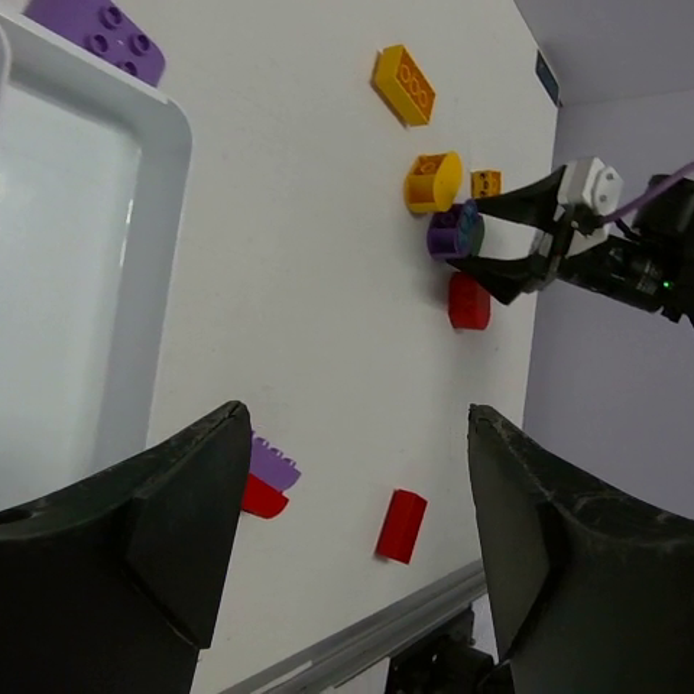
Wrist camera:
### A curtain is raised over the photo from its bottom edge. Which of the purple lego at (x=94, y=25) or the red lego at (x=407, y=506) gets covered first?
A) the purple lego B) the red lego
B

### Rotate this picture by 180°. Which side is the red lego at (x=407, y=506) on relative to the purple lego at (x=94, y=25), right or left?
A) left B) right
A

### Suppose the image were accidentally flipped horizontally. Would the purple lego at (x=94, y=25) then show up to the left or right of the red lego at (x=407, y=506)?
A) right B) left
A

